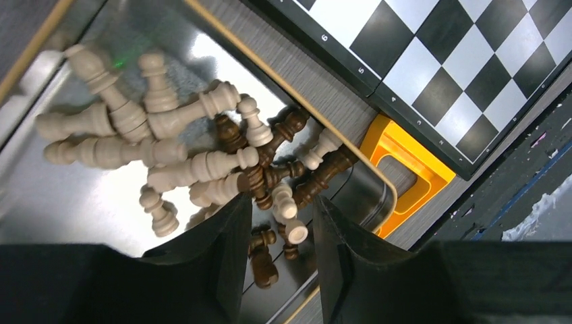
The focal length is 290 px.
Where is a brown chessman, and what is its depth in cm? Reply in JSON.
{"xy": [265, 271], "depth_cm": 19.5}
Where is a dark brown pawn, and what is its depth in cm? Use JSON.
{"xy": [284, 129], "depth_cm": 17.6}
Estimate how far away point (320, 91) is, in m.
0.191
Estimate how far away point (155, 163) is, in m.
0.154
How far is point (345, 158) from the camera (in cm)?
19.5
